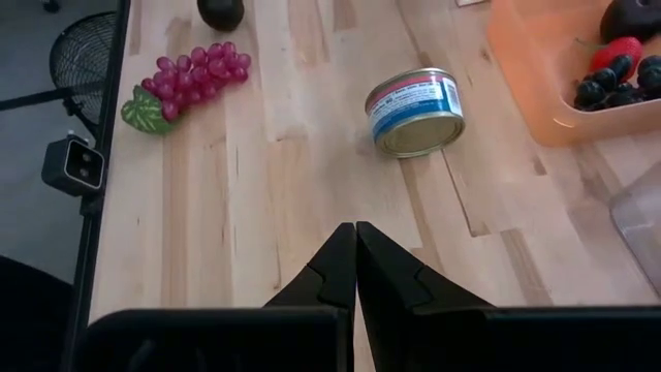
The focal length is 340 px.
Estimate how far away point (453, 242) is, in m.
0.301
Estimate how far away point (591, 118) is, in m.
0.268
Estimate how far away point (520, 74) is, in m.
0.327
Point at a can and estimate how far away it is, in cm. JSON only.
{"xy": [414, 112], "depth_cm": 27.0}
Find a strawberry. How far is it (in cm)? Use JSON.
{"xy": [625, 45], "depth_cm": 31.8}
